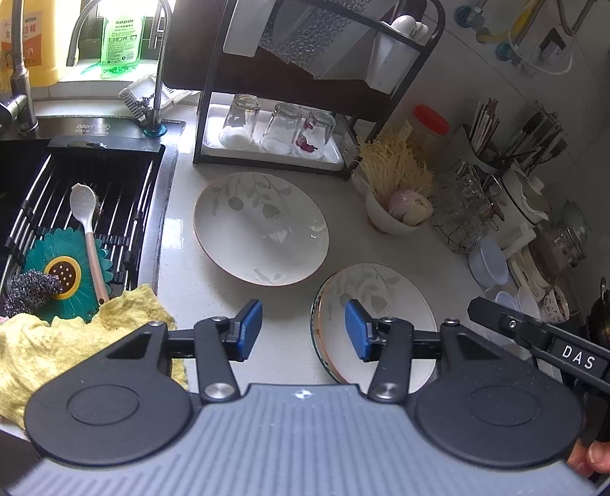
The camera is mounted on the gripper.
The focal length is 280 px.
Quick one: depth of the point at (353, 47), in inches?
13.0 inches

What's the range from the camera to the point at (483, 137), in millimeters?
556 millimeters

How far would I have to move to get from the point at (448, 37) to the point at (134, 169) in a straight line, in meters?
0.664 meters

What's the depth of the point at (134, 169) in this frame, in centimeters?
41.2 centimeters

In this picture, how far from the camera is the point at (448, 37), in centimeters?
43.2 centimeters

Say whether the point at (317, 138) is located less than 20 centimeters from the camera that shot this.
no

